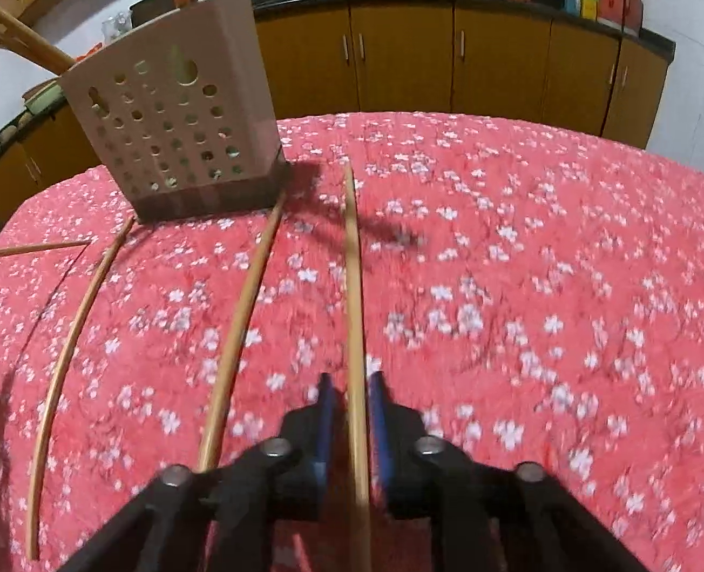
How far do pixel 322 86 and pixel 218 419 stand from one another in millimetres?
1325

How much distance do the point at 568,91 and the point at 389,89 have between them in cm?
81.3

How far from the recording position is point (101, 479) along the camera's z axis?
0.351ft

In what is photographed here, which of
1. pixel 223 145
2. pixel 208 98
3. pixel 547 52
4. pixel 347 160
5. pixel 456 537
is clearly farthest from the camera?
pixel 547 52

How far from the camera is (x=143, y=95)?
145 mm

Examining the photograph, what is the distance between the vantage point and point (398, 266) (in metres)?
0.174

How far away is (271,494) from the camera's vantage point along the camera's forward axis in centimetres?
6.0

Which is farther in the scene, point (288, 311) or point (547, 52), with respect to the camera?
point (547, 52)

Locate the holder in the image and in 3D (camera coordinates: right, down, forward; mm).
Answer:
[180, 129], at (-106, -98, 169)

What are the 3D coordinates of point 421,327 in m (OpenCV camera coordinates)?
(0.032, 0.019, 0.149)

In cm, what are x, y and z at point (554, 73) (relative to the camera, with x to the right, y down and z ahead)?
(85.2, -91.2, 99.4)

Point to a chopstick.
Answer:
(356, 296)

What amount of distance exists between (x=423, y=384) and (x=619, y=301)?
0.129m

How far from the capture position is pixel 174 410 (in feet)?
0.429

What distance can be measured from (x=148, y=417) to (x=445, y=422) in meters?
0.136

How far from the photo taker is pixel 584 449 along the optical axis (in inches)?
3.99

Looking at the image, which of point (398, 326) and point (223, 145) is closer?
point (398, 326)

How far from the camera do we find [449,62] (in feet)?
3.422

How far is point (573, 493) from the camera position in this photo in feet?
0.298
